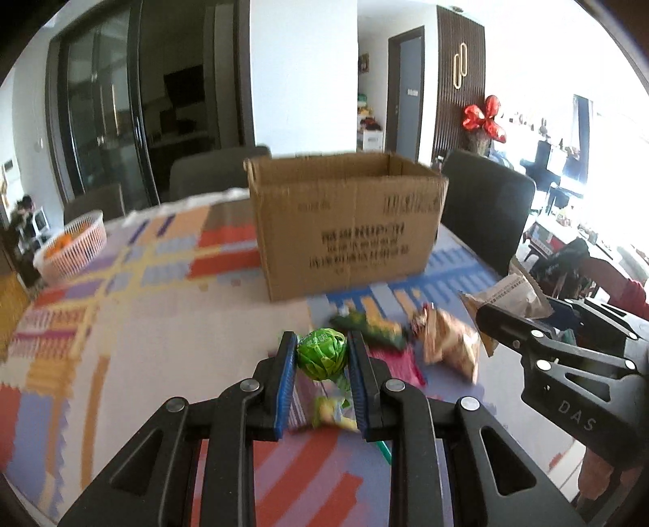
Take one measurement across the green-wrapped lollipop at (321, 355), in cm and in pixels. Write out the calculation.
Actual size ≈ 2.3 cm
Opposite edges: (321, 328), (322, 380)
Size in pixels = √((322 − 321)² + (380 − 328)²) = 52 px
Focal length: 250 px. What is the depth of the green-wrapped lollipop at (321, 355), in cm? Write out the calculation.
Distance = focal length × actual size ÷ size in pixels = 250 × 2.3 ÷ 52 = 11.1 cm
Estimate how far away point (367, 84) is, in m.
3.111
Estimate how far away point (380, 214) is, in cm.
26.7
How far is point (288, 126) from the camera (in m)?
1.215
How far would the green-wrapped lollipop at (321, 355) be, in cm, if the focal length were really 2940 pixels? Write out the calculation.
Distance = focal length × actual size ÷ size in pixels = 2940 × 2.3 ÷ 52 = 130.0 cm
